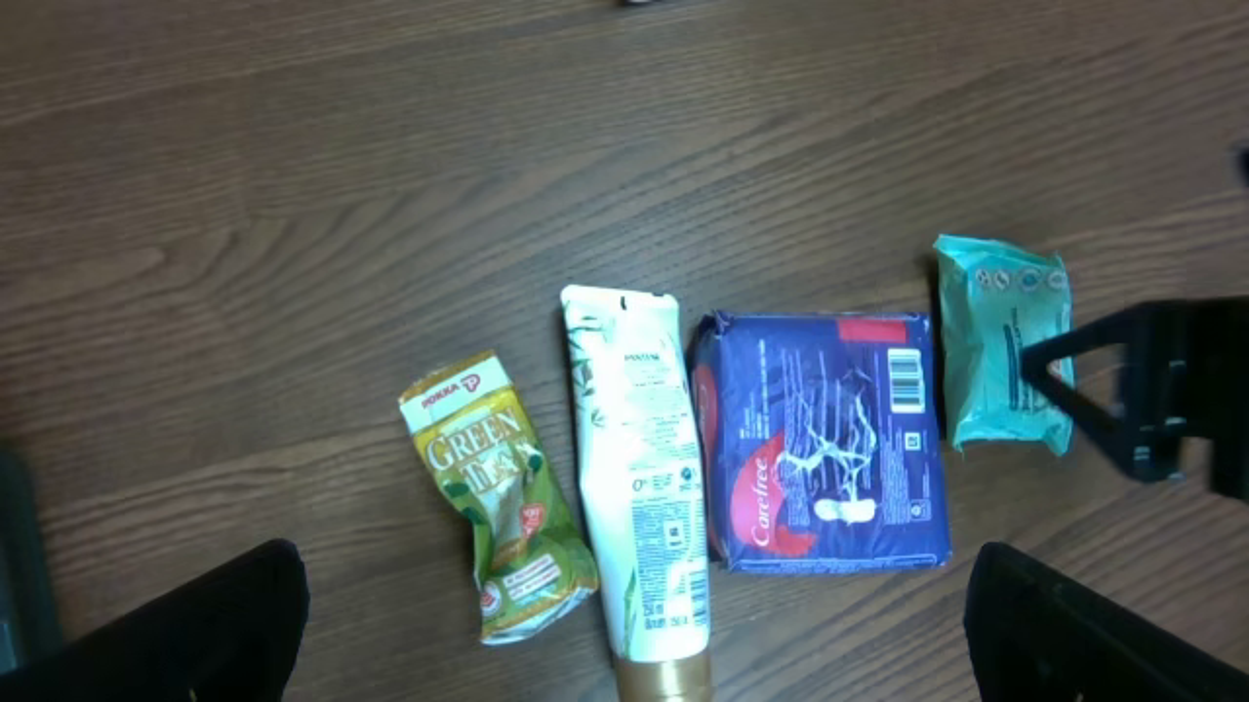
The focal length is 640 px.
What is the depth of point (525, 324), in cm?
35.7
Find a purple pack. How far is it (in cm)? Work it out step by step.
Position in the image: (812, 381)
Edge pixels: (807, 316), (830, 572)
Size in the image = sqrt((830 - 807)**2 + (572 - 316)**2) = 257 px
True size ~ 12.6 cm
Depth = focal length * true size / size in the image = 640 * 12.6 / 257 = 31.4 cm
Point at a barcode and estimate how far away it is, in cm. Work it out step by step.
Position in the image: (904, 357)
Edge pixels: (903, 350), (908, 413)
Size in the image = sqrt((908 - 903)**2 + (413 - 350)**2) = 63 px
True size ~ 3.2 cm
Depth = focal length * true size / size in the image = 640 * 3.2 / 63 = 32.5 cm
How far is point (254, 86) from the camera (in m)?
0.358
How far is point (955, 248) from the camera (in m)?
0.371
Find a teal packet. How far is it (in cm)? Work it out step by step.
Position in the image: (1004, 283)
Edge pixels: (1003, 242), (1003, 439)
Size in the image = 439 - 242 = 197 px
True size ~ 11.6 cm
Depth = focal length * true size / size in the image = 640 * 11.6 / 197 = 37.7 cm
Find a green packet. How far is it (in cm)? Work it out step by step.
Position in the image: (475, 437)
Edge pixels: (454, 365), (546, 624)
Size in the image = sqrt((546 - 454)**2 + (624 - 365)**2) = 275 px
True size ~ 12.9 cm
Depth = focal length * true size / size in the image = 640 * 12.9 / 275 = 30.0 cm
